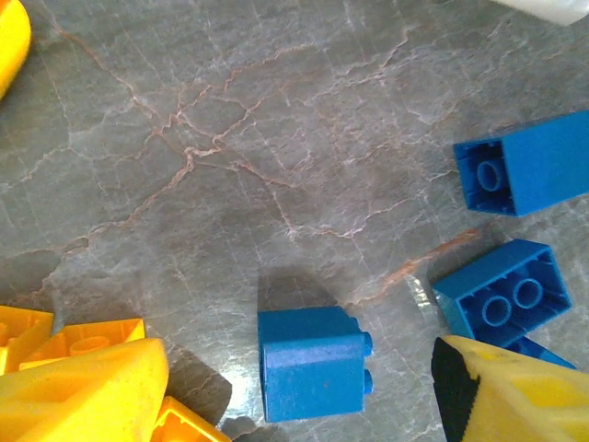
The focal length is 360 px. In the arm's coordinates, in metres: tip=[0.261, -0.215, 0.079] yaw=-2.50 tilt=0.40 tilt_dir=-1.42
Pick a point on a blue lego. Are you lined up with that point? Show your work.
Blue lego: pixel (311, 363)
Spot straight below the gripper: (266, 286)
Offset right in the image ≈ 0.013 m
Offset up in the image ≈ -0.021 m
Image right, in the arm's axes = (cos(yaw), sin(yaw)) = (cos(-2.50), sin(-2.50)) = (-0.801, -0.598)
Image up, in the arm's axes = (-sin(yaw), cos(yaw)) = (0.598, -0.801)
Move = offset right · image right + offset up · image up = 0.013 · (-0.801, -0.598) + (-0.021) · (0.598, -0.801) = (-0.023, 0.009) m
Goal = tip + move = (0.261, -0.215) + (-0.023, 0.009) = (0.238, -0.206) m
Length of the move = √((-0.023)² + 0.009²) = 0.025 m
Lined up (within 0.02 m)? 0.025 ≥ 0.02, so no
